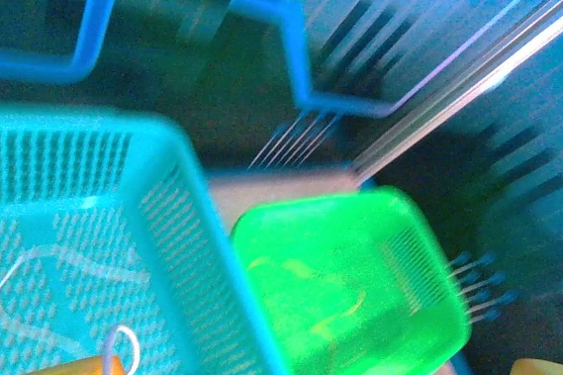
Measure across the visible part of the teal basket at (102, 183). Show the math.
Physical size ≈ 17.9 cm
Edges: (45, 328), (230, 249)
Size in the image = √((230 − 45)² + (328 − 249)²) = 201 px
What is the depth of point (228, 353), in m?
0.382
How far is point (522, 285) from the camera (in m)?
0.638
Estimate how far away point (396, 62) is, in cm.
51.4
